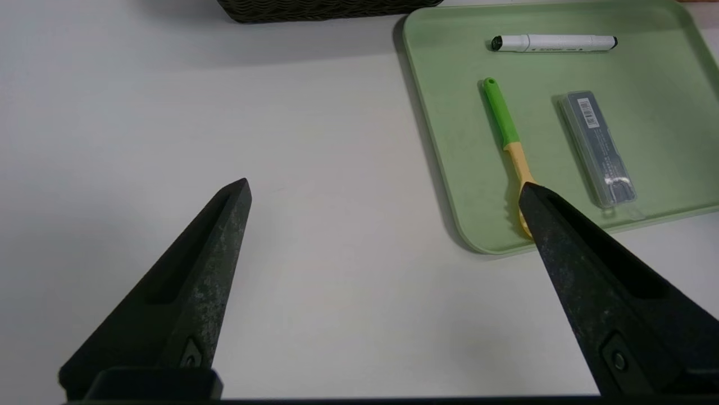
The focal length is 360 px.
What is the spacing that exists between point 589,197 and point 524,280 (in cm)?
11.6

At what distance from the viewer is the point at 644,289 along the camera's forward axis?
8.1 centimetres

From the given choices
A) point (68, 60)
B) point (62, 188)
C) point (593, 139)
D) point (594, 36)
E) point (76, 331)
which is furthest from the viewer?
point (594, 36)

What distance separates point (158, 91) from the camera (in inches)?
12.82

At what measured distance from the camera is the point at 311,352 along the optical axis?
0.28 meters

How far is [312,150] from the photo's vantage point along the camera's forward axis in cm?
33.0

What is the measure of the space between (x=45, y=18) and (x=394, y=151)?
13.56 inches

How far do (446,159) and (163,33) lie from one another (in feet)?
0.97

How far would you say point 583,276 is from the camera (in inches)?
3.55

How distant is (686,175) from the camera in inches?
15.09

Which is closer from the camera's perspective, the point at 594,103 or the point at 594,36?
the point at 594,103

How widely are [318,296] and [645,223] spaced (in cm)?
32.7

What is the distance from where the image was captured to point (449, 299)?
30.9 centimetres

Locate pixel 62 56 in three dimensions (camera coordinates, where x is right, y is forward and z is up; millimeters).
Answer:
(-266, 322, 134)

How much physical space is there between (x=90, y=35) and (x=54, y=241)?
19.4cm

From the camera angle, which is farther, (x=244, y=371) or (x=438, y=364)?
(x=438, y=364)

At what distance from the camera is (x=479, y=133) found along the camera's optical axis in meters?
0.36

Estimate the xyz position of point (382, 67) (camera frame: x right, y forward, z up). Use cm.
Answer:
(2.4, 36.9, 14.0)

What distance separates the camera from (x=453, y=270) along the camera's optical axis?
0.32m

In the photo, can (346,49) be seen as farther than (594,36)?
No

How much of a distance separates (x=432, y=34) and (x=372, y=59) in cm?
7.7

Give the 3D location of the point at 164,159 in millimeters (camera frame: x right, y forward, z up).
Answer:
(-167, 308, 39)

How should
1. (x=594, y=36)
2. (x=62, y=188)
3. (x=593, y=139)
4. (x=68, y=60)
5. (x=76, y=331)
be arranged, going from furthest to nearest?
(x=594, y=36)
(x=593, y=139)
(x=68, y=60)
(x=62, y=188)
(x=76, y=331)
